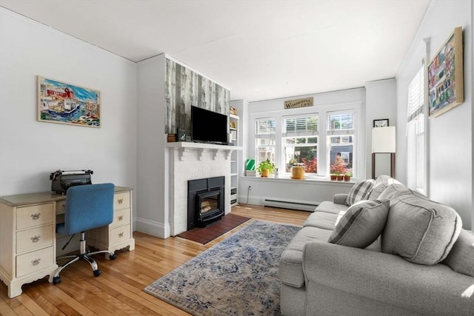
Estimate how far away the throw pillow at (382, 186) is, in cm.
257.2
